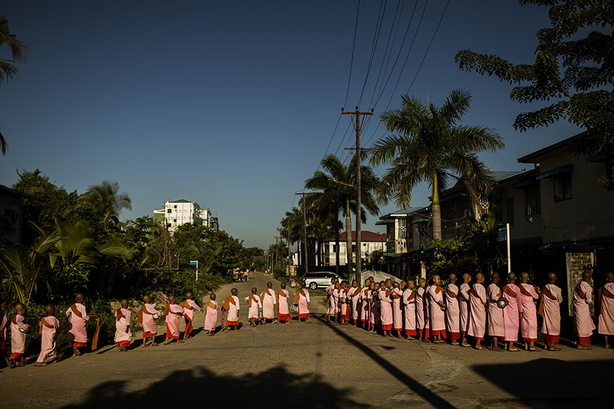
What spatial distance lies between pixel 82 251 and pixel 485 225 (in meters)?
13.3

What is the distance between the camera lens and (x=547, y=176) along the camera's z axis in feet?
64.7

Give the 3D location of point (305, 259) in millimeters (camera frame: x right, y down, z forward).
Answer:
(-151, 5307, 50594)

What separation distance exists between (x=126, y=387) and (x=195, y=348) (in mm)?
4966

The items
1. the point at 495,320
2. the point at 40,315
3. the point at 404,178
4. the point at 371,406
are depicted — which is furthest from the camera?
the point at 404,178

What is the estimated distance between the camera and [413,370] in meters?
9.33

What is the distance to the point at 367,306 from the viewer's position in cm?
1643

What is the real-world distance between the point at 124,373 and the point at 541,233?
17843 mm

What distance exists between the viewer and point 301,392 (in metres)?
7.68

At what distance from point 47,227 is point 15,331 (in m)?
16.0

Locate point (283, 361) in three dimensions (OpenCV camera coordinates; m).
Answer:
(-0.46, 3.10, 10.29)

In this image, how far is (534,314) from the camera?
1116 cm

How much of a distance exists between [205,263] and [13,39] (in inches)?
1500

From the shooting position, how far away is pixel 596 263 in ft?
46.1

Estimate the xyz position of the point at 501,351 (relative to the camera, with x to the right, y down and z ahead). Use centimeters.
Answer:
(414, 313, 1122)

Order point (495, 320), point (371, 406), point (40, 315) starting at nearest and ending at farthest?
1. point (371, 406)
2. point (495, 320)
3. point (40, 315)

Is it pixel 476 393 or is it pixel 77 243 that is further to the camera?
pixel 77 243

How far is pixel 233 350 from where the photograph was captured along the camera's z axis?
12.3 meters

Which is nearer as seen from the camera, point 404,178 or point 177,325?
point 177,325

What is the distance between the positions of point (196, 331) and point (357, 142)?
14174 mm

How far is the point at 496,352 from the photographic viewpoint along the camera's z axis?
36.7 feet

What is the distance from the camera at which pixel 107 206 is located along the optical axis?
4359cm

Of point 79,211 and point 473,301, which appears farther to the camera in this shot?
point 79,211
